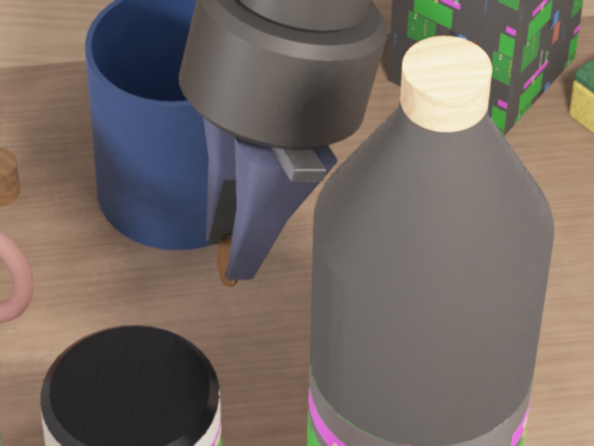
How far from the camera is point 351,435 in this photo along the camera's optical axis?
831 millimetres

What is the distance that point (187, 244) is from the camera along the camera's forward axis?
3.568ft

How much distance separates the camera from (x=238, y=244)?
907mm

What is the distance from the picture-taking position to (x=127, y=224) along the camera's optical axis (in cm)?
108.7

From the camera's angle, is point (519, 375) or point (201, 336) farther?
point (201, 336)

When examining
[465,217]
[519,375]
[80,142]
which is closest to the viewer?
[465,217]

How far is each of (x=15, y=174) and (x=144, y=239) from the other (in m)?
0.075

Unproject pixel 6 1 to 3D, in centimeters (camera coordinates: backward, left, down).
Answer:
(-121.3, 16.2, -12.4)

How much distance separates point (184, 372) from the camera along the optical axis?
899 mm

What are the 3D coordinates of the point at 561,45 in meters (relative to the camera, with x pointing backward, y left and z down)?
(-1.158, -0.141, -0.094)

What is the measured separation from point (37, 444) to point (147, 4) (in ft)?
0.738

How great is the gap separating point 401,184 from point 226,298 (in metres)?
0.331

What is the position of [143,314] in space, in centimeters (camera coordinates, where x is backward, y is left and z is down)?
(-106.2, 7.5, 4.5)

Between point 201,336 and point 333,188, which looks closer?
point 333,188

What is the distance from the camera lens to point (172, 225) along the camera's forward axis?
1.076m

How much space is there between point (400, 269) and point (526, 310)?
55 mm

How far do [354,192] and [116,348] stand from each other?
0.592 ft

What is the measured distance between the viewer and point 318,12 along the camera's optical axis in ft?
2.760

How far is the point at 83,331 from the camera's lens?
1055mm

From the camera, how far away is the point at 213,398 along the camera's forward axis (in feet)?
2.929

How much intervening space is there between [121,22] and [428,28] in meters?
0.164

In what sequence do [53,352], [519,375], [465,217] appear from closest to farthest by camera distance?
[465,217]
[519,375]
[53,352]
